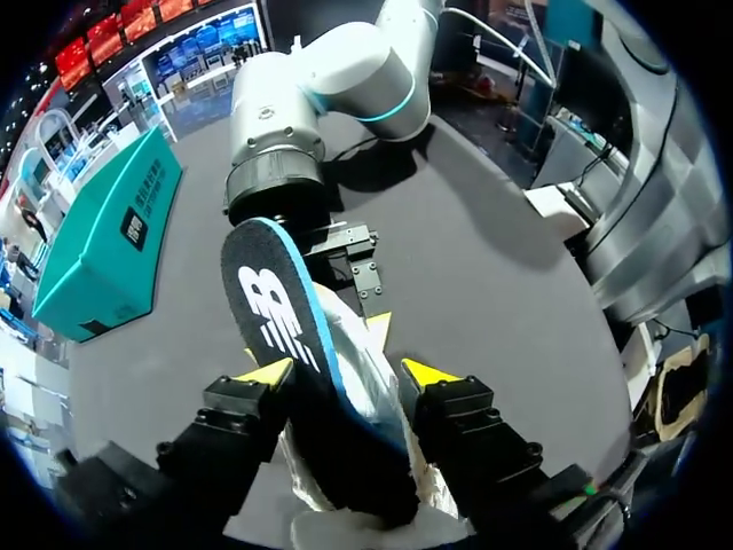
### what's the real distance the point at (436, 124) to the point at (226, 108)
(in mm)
3964 millimetres.

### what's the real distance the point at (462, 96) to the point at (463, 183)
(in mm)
3063 millimetres.

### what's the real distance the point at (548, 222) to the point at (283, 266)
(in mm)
392 millimetres.

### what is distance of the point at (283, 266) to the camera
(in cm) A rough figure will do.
11 centimetres.

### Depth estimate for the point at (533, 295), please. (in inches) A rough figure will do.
9 inches.

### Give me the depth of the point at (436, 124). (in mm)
437 millimetres.

